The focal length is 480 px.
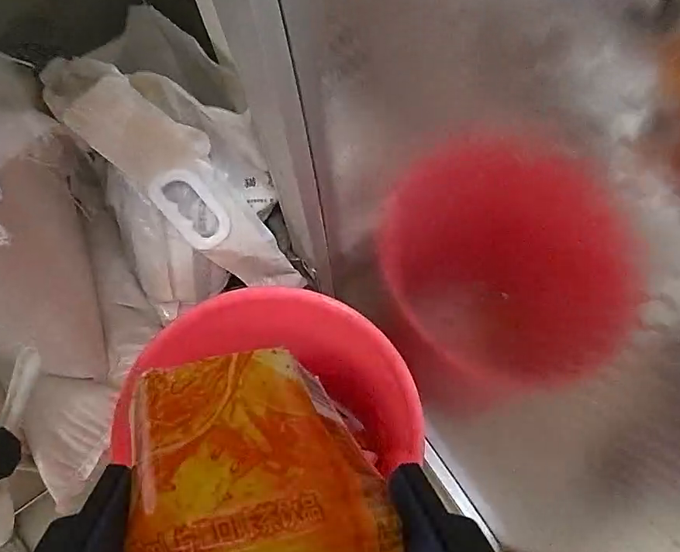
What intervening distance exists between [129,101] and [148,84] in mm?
19

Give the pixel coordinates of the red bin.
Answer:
(340, 326)

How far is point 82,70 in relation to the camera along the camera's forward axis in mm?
278

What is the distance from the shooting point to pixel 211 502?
8.2 centimetres

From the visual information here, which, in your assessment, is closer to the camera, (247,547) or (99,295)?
(247,547)

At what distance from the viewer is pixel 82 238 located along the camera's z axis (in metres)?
0.39

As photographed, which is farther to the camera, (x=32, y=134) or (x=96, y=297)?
(x=96, y=297)

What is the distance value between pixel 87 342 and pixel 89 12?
0.31 metres

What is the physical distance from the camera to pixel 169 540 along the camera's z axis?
0.08 m

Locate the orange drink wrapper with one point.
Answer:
(262, 496)

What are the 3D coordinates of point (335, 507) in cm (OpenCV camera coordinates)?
(0.0, 4.6, 8.7)

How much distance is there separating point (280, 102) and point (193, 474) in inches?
7.43

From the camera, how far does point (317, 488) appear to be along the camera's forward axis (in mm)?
89

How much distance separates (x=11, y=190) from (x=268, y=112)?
0.20m

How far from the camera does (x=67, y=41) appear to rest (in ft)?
0.92

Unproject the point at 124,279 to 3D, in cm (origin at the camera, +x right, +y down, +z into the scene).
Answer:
(-22.0, 0.0, 45.1)

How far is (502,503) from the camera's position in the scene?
1.077 feet

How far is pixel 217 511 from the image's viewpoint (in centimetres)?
8.1

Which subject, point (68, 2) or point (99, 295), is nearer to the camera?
point (68, 2)
